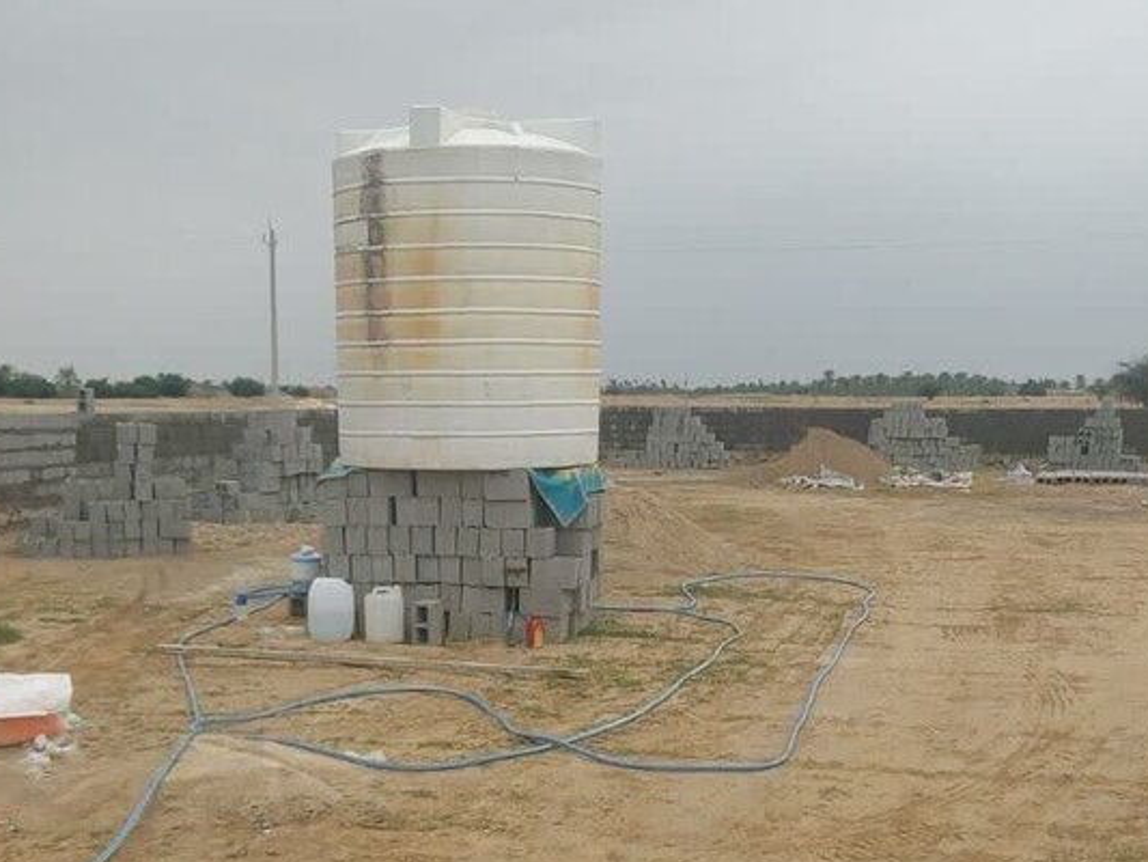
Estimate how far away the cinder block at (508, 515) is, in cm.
953.1
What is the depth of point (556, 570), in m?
9.586
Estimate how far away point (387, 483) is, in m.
9.773
